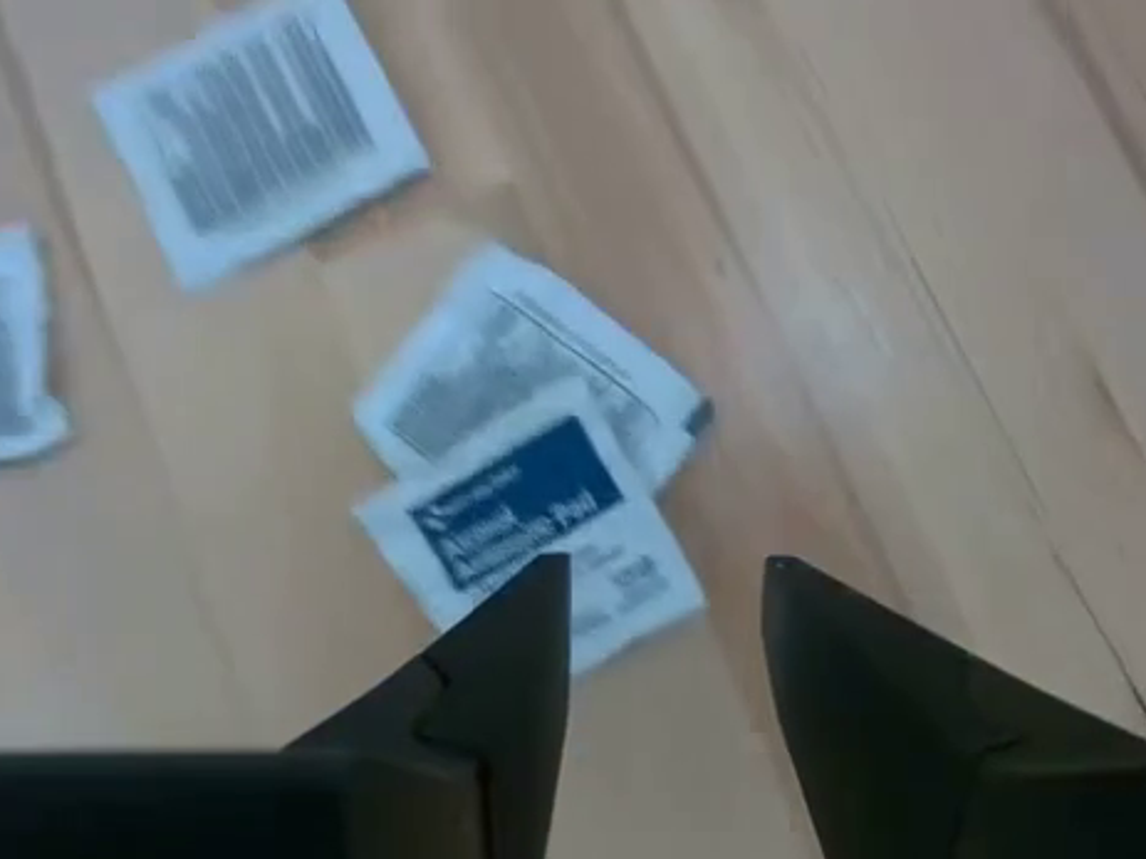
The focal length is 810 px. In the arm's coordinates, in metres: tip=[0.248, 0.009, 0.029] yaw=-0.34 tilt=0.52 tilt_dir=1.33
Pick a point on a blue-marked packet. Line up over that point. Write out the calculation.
Blue-marked packet: at (533, 493)
Spot straight below the gripper: (662, 583)
Gap right in the image ≈ -0.024 m
Gap up in the image ≈ 0.016 m
Image right, in the arm's axes = (cos(yaw), sin(yaw)) = (cos(-0.34), sin(-0.34)) = (0.943, -0.333)
Image up, in the arm's axes = (-sin(yaw), cos(yaw)) = (0.333, 0.943)
Move = gap right * image right + gap up * image up = -0.024 * (0.943, -0.333) + 0.016 * (0.333, 0.943) = (-0.017, 0.023) m
Goal = tip + move = (0.248, 0.009) + (-0.017, 0.023) = (0.231, 0.032) m
Length of the move = sqrt((-0.017)^2 + 0.023^2) = 0.029 m
Lined up before moving (within 0.02 m)? 0.029 >= 0.02, so no
